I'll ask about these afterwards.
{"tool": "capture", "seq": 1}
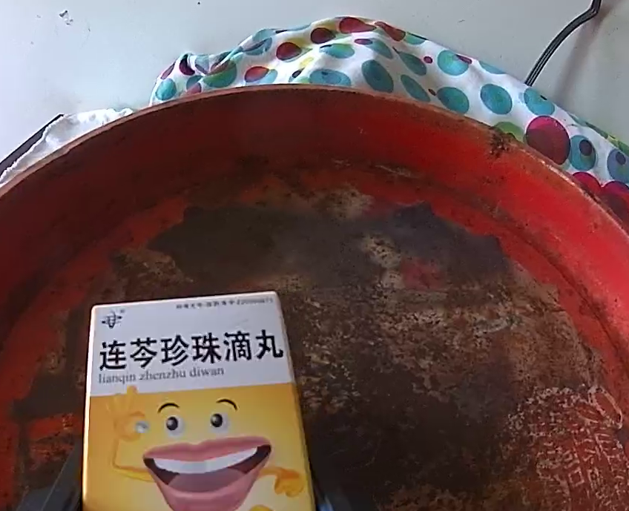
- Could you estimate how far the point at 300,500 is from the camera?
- 0.087 m
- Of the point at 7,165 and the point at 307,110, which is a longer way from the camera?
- the point at 7,165
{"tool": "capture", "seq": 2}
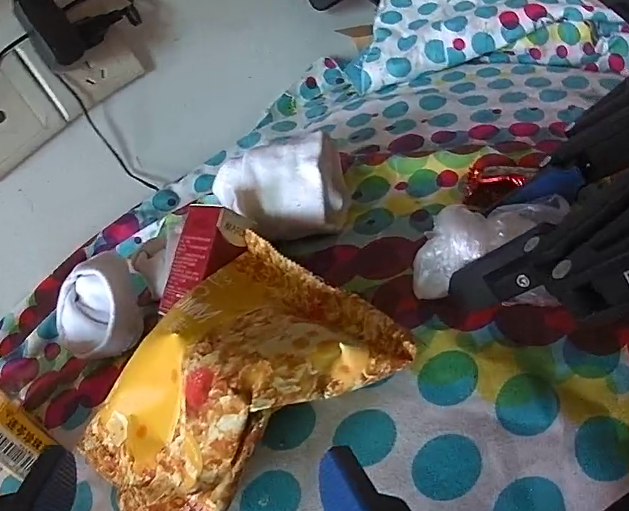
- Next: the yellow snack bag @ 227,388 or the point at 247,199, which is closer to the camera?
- the yellow snack bag @ 227,388
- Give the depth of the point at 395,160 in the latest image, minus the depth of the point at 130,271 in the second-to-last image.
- 0.118 m
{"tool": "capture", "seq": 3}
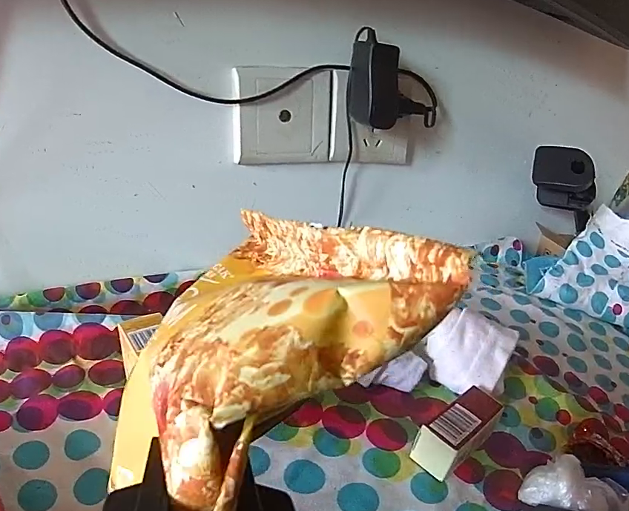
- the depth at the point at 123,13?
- 0.298 m
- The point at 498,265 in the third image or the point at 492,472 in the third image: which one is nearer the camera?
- the point at 492,472 in the third image
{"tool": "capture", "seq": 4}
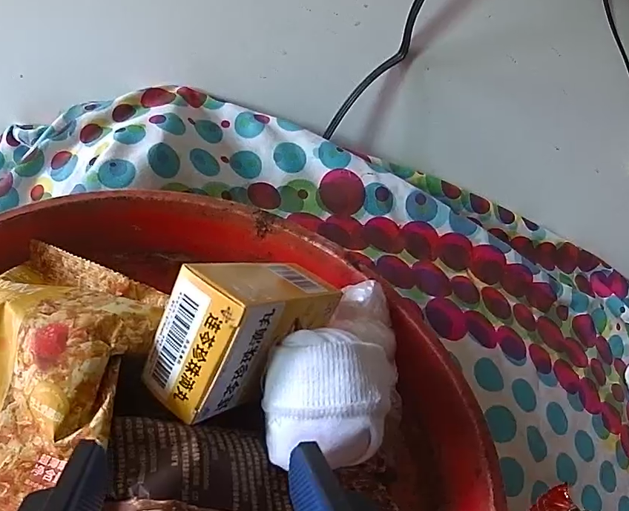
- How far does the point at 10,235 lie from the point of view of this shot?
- 0.203 m
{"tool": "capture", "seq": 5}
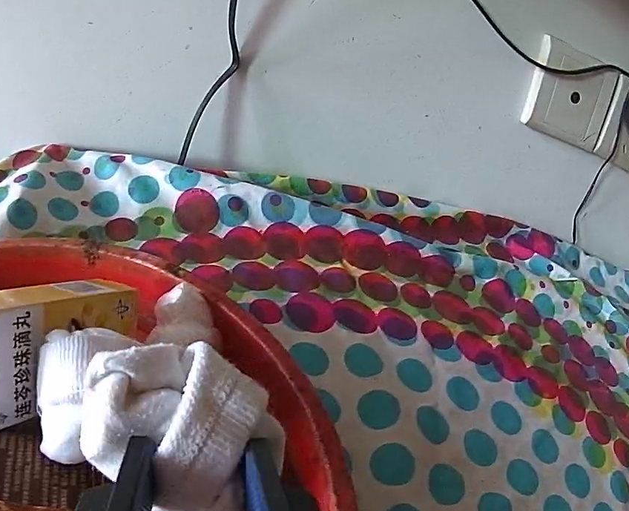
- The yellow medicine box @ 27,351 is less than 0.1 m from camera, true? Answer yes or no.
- no
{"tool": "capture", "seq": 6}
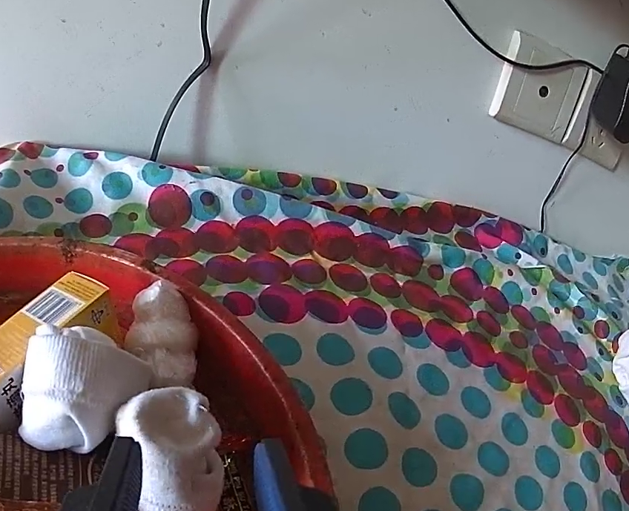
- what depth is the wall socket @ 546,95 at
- 0.360 m
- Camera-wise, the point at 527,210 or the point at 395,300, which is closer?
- the point at 395,300
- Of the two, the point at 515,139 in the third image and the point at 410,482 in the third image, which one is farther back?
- the point at 515,139 in the third image
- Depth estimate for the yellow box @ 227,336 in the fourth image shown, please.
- 0.143 m
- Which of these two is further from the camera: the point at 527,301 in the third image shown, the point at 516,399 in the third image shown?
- the point at 527,301 in the third image shown
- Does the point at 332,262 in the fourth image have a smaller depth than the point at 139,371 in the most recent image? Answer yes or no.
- no
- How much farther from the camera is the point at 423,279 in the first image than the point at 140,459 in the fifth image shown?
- 0.103 m
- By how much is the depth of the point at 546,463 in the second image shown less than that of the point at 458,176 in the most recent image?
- 0.292 m
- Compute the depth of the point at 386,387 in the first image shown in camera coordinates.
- 0.157 m
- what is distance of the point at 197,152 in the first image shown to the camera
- 0.209 m
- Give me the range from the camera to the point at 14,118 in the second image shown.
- 0.299 m
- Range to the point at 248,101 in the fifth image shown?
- 0.350 m
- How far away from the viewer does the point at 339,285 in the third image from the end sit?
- 0.249 m
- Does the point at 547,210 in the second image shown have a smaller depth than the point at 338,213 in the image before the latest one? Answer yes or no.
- yes
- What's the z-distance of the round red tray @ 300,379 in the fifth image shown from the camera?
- 0.201 m
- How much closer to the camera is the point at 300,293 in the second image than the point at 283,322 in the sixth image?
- 0.094 m
